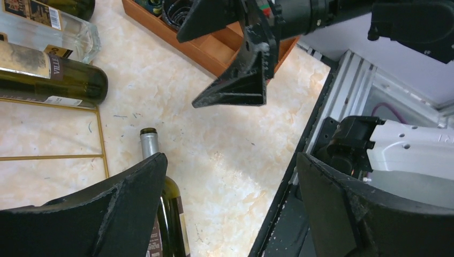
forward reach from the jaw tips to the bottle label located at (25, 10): 11 in
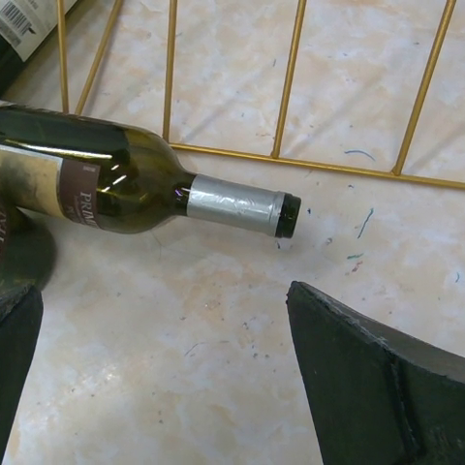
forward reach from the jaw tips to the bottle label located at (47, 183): 5 in
